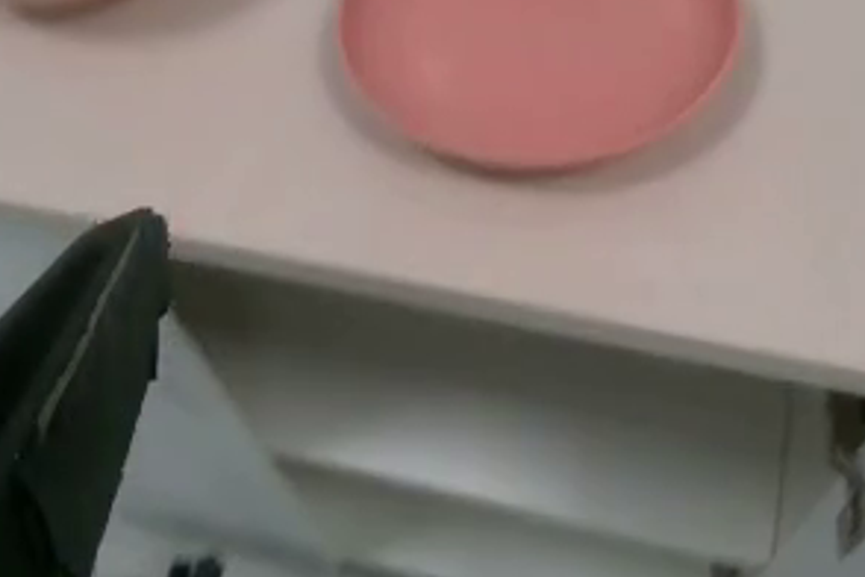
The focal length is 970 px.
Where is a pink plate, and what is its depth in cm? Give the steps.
Position in the image: (542, 4)
Opposite edges: (339, 23), (739, 23)
Span in pixels = 739 − 339 = 400 px
True span ≈ 17.6 cm
Distance = focal length × true span / span in pixels = 970 × 17.6 / 400 = 42.7 cm
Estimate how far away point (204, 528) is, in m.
1.020
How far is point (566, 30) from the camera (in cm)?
45.1
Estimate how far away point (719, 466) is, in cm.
71.4
